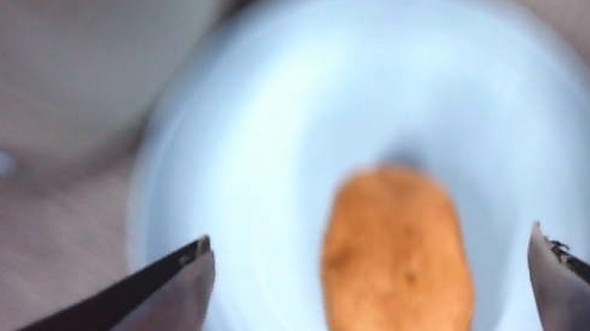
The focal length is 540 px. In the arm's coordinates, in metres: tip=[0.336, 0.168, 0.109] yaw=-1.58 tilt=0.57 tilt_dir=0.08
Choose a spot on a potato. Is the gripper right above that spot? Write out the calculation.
Potato: at (397, 293)
Where the gripper would land: (380, 252)
Offset right in the image ≈ 0.006 m
Offset up in the image ≈ -0.013 m
Image right, in the arm's axes = (cos(yaw), sin(yaw)) = (cos(-1.58), sin(-1.58)) = (-0.009, -1.000)
Image up, in the arm's axes = (-sin(yaw), cos(yaw)) = (1.000, -0.009)
Move = offset right · image right + offset up · image up = 0.006 · (-0.009, -1.000) + (-0.013) · (1.000, -0.009) = (-0.013, -0.006) m
New position = tip + move = (0.336, 0.168) + (-0.013, -0.006) = (0.323, 0.162) m
Length of the move = √((-0.013)² + (-0.006)²) = 0.014 m
Lined up (within 0.02 m)? 0.014 < 0.02, so yes
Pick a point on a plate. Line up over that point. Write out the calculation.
Plate: at (283, 162)
Where the gripper would land: (380, 252)
Offset right in the image ≈ -0.045 m
Offset up in the image ≈ 0.039 m
Image right, in the arm's axes = (cos(yaw), sin(yaw)) = (cos(-1.58), sin(-1.58)) = (-0.009, -1.000)
Image up, in the arm's axes = (-sin(yaw), cos(yaw)) = (1.000, -0.009)
Move = offset right · image right + offset up · image up = -0.045 · (-0.009, -1.000) + 0.039 · (1.000, -0.009) = (0.039, 0.045) m
New position = tip + move = (0.336, 0.168) + (0.039, 0.045) = (0.375, 0.213) m
Length of the move = √(0.039² + 0.045²) = 0.060 m
Already lined up (within 0.02 m)? 0.060 ≥ 0.02, so no
